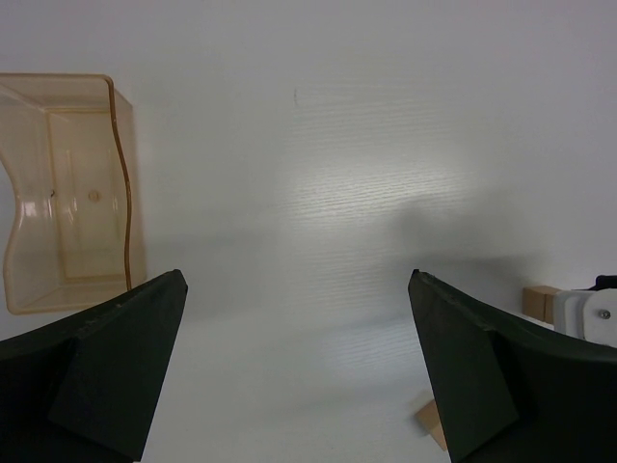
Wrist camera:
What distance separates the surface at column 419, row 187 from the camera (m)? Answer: 0.366
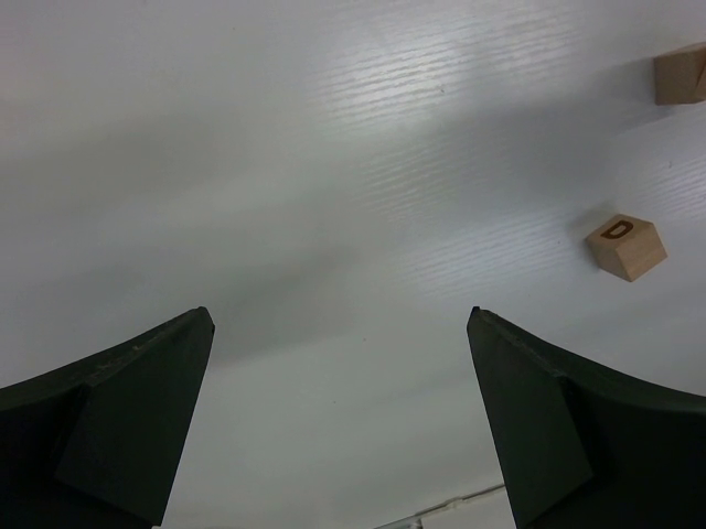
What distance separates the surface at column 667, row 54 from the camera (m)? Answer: 0.260
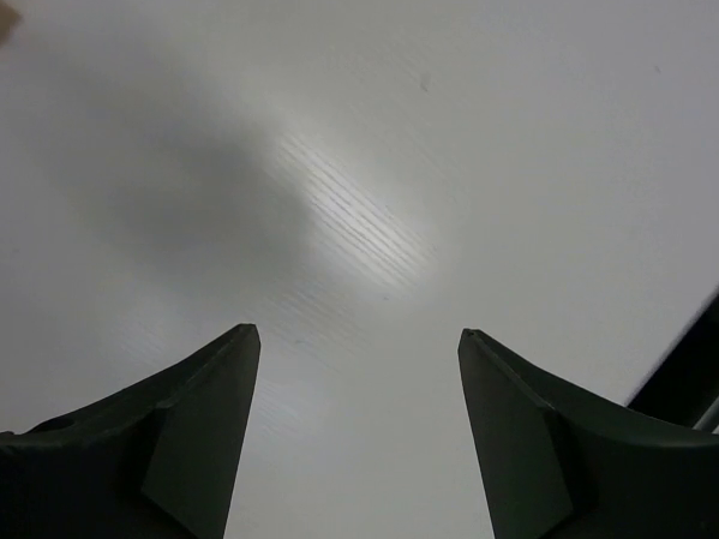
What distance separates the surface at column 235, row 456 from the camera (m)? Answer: 0.122
